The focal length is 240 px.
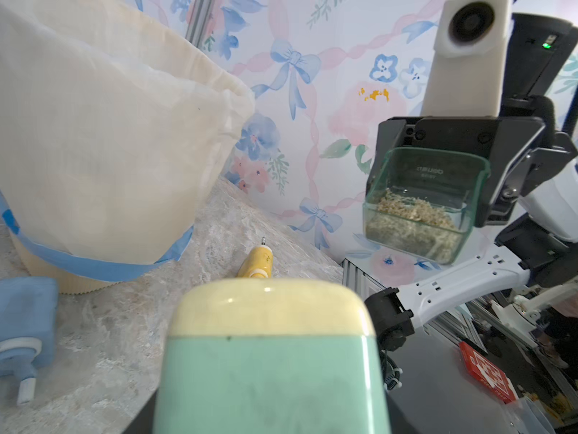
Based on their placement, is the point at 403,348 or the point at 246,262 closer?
the point at 246,262

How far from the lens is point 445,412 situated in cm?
54.6

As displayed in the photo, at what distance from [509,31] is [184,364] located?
0.753ft

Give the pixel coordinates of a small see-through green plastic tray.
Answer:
(420, 211)

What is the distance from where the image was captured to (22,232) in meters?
0.24

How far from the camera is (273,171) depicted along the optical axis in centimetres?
77.1

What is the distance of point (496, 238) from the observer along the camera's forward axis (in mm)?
459

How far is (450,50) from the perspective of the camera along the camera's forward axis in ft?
0.56

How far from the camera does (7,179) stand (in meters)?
0.21

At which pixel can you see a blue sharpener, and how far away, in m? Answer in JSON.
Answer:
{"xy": [17, 323], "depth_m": 0.203}

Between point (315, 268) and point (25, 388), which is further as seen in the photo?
point (315, 268)

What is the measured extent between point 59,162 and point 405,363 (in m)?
0.71

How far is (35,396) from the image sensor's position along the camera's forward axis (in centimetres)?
22.9

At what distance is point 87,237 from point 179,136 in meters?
0.14

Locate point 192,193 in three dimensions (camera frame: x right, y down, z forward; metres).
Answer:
(-0.122, -0.027, 0.297)

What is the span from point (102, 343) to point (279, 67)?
68.0cm

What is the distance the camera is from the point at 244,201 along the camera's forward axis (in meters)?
0.72

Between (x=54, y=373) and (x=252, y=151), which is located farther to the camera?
(x=252, y=151)

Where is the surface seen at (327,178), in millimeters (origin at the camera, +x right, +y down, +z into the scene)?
(110, -105, 732)
